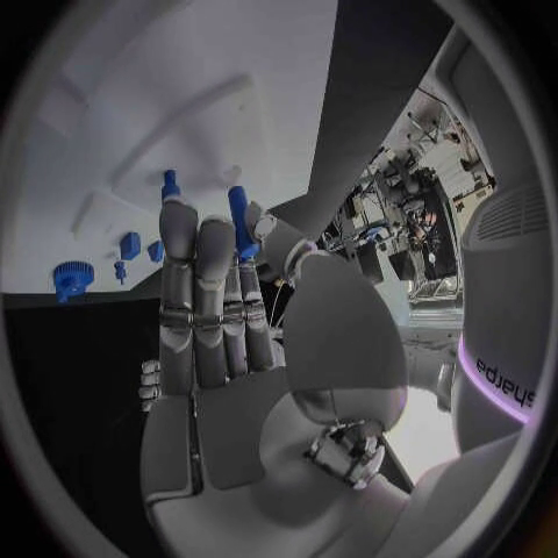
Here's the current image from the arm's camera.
**Question:** Say the depth of point <387, 263>. (Unit: mm) Number only.
**Answer:** 2735

**Question:** Is point <405, 224> farther from the camera than the board located at <198, 129>, or is it the other way around?
**Answer:** point <405, 224>

**Question:** Say which is more distant from the camera: point <383, 156> or point <204, 345>.
**Answer:** point <383, 156>

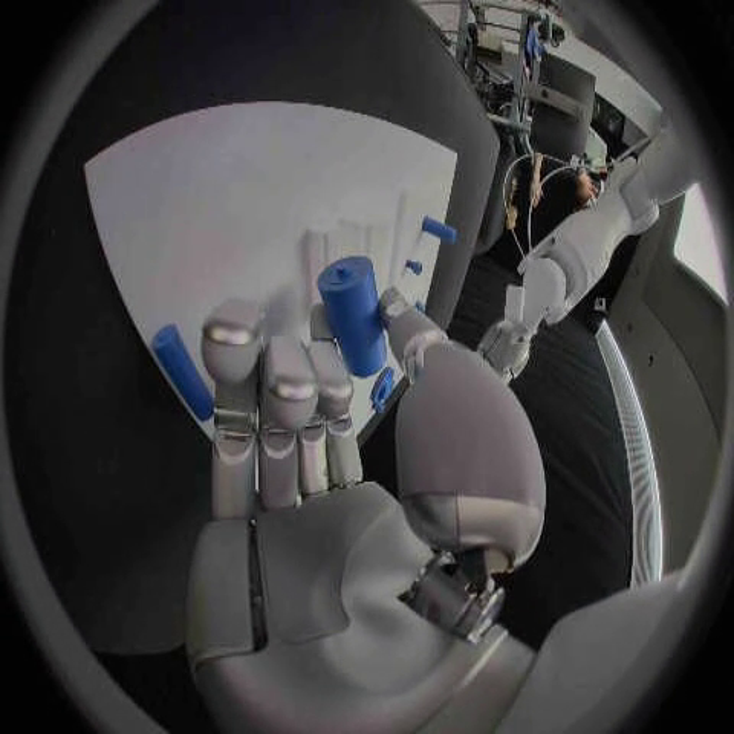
**Question:** Say the depth of point <366, 150>. (Unit: mm) Number only.
**Answer:** 123

**Question:** Is point <225, 211> farther from the camera than point <305, 236>, or is it the other way around?
**Answer:** point <305, 236>

**Question:** Say which is more distant from the camera: point <546, 354> or point <360, 190>.
**Answer:** point <546, 354>

